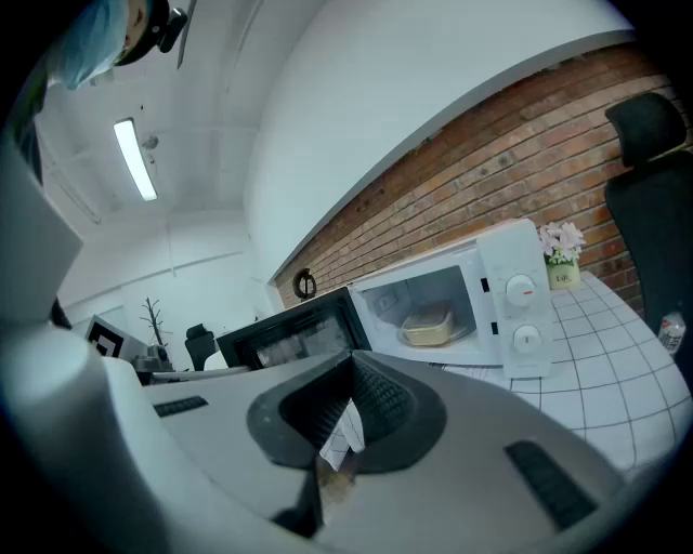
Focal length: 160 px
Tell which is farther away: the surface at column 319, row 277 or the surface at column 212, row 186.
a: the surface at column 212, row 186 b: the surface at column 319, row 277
a: the surface at column 212, row 186
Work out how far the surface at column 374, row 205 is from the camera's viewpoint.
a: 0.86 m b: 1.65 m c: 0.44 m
a: 0.86 m
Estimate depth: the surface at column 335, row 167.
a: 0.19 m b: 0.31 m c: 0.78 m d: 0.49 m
c: 0.78 m
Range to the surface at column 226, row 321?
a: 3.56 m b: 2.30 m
b: 2.30 m
